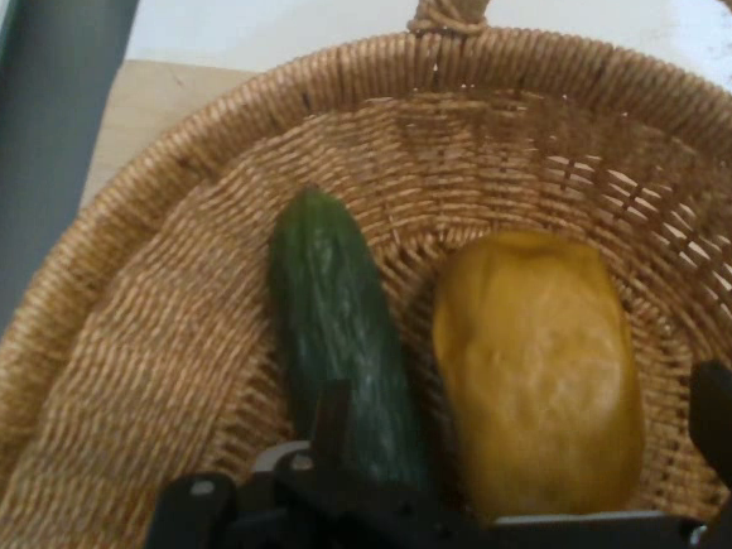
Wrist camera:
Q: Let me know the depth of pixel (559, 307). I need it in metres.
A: 0.21 m
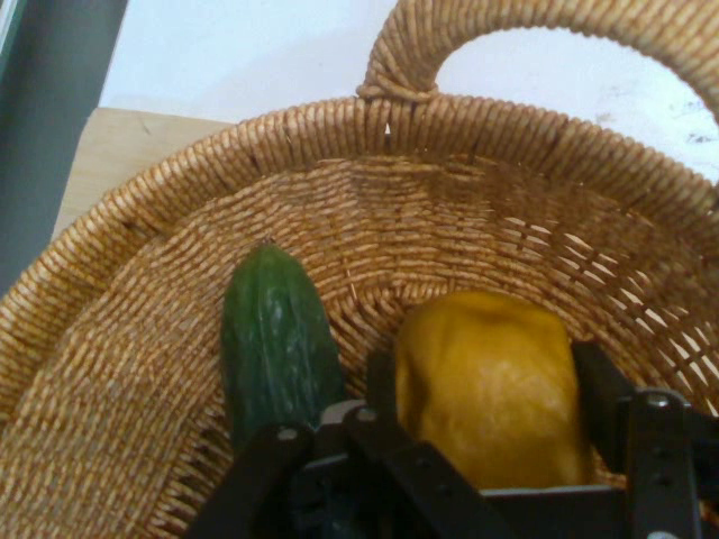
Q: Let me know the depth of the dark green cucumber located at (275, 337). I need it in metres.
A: 0.21 m
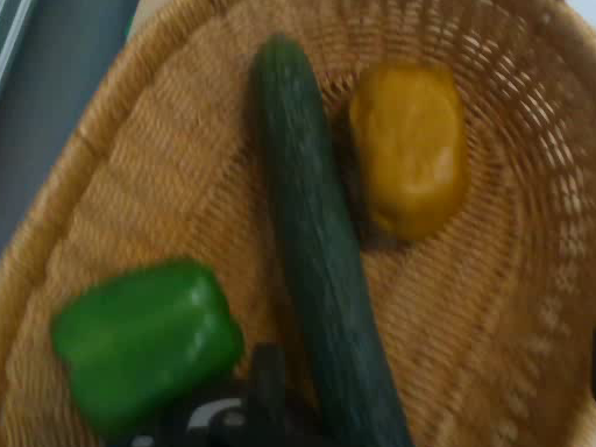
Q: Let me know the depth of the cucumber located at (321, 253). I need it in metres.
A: 0.33 m
